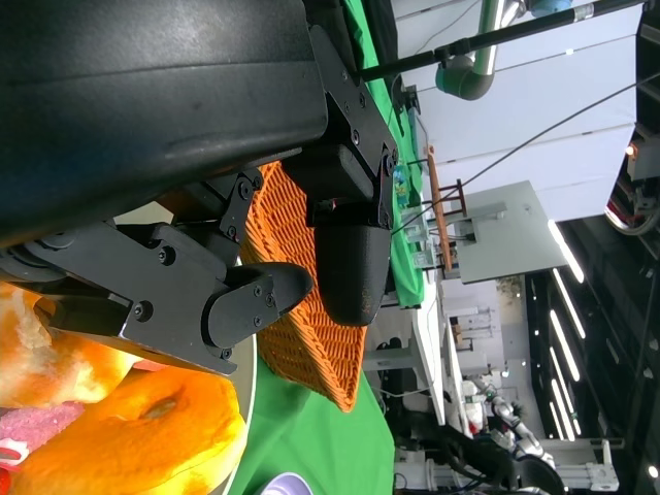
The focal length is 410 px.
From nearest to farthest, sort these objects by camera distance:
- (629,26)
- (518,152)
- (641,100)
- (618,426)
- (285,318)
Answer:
(285,318), (629,26), (518,152), (641,100), (618,426)

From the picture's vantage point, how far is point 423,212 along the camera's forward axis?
41.74 inches

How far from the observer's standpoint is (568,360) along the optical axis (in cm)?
519.8

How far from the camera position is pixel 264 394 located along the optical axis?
1.453 feet

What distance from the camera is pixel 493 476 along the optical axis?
1.94 meters

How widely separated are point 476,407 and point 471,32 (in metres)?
2.52

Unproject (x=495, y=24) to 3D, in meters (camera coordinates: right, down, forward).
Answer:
(0.486, -0.689, 1.235)

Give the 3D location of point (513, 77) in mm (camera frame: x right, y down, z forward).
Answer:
(787, -762, 1803)

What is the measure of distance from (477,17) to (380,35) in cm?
85.5

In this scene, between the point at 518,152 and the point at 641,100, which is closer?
the point at 518,152

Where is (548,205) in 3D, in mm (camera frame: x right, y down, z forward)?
(1202, -238, 2300)

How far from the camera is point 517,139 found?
6.566 feet

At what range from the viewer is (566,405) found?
513.6 cm

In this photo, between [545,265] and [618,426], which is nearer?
[545,265]

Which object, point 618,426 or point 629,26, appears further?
point 618,426

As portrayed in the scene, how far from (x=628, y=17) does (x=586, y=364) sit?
4711 millimetres

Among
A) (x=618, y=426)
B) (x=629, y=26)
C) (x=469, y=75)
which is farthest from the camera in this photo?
(x=618, y=426)

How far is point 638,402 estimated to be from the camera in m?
4.57

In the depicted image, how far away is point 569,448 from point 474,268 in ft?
14.23

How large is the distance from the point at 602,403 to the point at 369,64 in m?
5.78

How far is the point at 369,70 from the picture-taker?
0.78 metres

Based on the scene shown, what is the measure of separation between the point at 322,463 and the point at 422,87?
1.72 meters

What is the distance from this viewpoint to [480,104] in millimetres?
1894
